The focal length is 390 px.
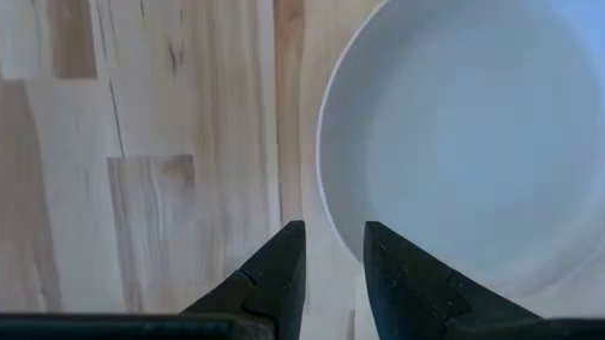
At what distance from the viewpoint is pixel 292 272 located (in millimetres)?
74

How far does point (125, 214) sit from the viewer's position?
210mm

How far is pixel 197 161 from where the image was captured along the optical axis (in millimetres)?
209

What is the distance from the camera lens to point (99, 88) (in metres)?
0.196

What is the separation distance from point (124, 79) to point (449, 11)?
0.573 ft

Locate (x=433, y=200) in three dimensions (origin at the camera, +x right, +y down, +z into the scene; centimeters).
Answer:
(7.8, 1.8, 23.0)

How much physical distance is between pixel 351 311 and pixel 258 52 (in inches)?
6.34

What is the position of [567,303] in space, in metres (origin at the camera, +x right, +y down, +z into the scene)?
(0.177, 0.089, 0.255)

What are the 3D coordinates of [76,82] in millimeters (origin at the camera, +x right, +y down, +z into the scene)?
(-113, -44, 194)

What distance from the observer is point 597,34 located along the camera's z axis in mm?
217

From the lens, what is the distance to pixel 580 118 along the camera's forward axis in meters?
0.231

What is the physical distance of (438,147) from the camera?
0.733 ft

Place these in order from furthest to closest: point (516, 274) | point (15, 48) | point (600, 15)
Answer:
1. point (516, 274)
2. point (600, 15)
3. point (15, 48)

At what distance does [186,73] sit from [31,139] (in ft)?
0.280

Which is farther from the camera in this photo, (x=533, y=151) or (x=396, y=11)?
(x=533, y=151)

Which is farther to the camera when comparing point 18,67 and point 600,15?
point 600,15

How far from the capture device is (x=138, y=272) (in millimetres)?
217

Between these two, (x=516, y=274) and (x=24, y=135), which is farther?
(x=516, y=274)

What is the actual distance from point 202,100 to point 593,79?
0.743ft

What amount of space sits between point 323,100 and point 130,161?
0.107 m

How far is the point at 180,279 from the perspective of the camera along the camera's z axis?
22.1 centimetres

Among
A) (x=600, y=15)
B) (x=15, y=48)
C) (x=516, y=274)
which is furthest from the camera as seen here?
(x=516, y=274)

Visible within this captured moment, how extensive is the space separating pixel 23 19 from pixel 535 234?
30.8 cm
